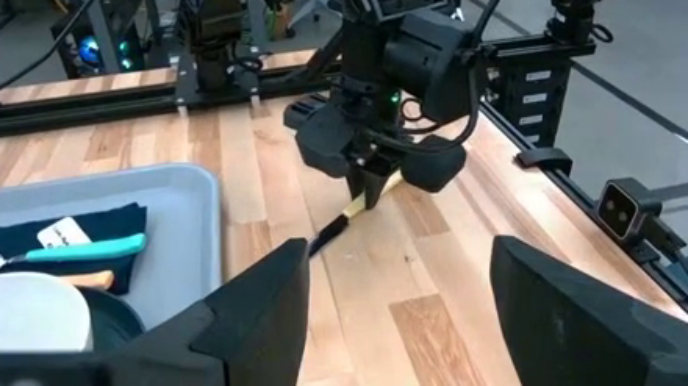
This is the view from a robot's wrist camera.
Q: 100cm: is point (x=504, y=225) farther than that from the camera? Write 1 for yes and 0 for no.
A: 0
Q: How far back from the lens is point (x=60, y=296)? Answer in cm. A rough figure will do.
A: 36cm
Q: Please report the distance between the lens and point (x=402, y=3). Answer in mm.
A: 394mm
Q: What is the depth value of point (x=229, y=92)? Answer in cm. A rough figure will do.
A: 75cm
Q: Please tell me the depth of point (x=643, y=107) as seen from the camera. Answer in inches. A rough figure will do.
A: 97in
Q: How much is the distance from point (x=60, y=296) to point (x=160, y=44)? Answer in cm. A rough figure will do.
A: 285cm
